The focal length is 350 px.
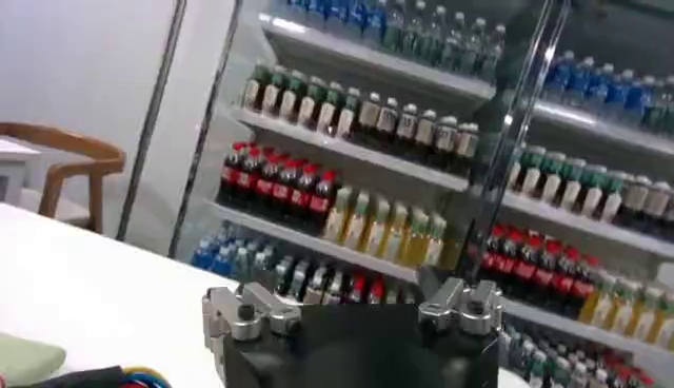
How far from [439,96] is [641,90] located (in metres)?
0.686

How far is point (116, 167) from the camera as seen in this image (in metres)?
1.438

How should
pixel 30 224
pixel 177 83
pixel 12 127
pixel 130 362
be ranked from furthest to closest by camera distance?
pixel 177 83
pixel 12 127
pixel 30 224
pixel 130 362

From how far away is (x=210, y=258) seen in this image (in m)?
1.287

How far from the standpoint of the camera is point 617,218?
124.5 cm

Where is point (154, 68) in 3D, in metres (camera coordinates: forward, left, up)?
(1.845, 0.997, 0.708)

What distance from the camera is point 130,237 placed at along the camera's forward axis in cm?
194.6

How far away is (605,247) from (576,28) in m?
0.913

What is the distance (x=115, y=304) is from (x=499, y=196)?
1.055 metres

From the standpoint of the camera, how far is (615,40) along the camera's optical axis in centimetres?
129.5

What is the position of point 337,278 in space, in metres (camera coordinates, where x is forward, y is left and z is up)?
(1.341, 0.014, -0.298)

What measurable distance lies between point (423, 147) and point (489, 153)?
0.748 ft

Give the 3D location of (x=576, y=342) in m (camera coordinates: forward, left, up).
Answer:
(1.425, -0.974, -0.582)

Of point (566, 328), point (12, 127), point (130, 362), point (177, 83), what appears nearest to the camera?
point (130, 362)

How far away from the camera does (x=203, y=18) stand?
179.8 cm

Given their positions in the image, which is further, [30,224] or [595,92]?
[595,92]

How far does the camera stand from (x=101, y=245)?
1.666ft

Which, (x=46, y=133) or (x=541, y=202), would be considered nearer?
(x=541, y=202)

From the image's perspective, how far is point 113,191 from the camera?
1925 mm

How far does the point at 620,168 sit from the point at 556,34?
0.716 metres

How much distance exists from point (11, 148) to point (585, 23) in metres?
1.883

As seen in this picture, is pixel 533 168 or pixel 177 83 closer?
pixel 533 168

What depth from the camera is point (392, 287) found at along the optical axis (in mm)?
1392
